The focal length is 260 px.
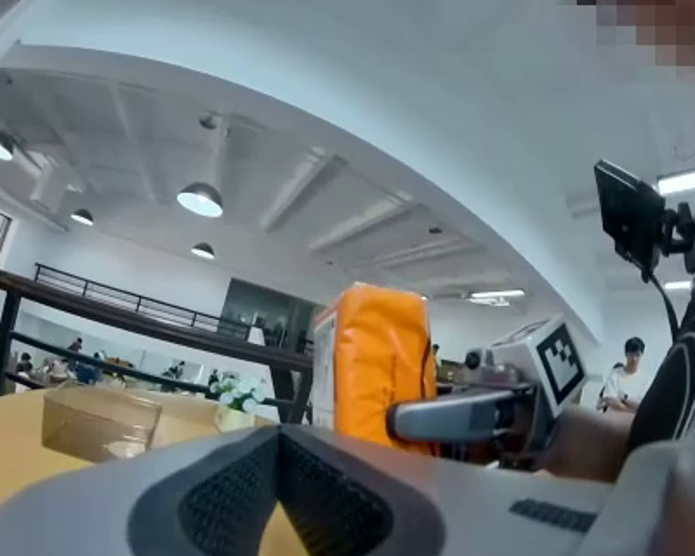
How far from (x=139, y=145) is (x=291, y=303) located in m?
4.45

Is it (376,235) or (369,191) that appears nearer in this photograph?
(369,191)

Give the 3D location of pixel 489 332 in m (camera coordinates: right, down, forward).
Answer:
(2.825, 1.019, 5.093)

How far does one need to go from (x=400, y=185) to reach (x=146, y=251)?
5144mm

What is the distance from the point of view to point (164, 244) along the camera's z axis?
430.8 cm

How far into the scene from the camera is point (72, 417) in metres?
0.20

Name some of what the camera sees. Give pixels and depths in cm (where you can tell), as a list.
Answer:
- container (103,419)
- packet (377,364): 17.1 cm

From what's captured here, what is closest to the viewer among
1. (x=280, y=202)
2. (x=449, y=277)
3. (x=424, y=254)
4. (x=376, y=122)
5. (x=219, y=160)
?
(x=376, y=122)

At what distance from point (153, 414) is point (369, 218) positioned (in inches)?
154.78

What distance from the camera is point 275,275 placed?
5605mm

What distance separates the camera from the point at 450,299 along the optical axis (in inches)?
222.23

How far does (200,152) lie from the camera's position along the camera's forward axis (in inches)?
111.81

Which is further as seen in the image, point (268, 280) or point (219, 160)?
point (268, 280)

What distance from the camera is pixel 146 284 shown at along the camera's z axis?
4.20 metres

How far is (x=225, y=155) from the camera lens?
9.727 ft

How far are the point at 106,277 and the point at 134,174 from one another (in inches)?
86.60

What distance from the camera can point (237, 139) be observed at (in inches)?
107.37

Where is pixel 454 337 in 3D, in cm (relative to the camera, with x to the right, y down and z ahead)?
(227.0, 121.2, 549.9)
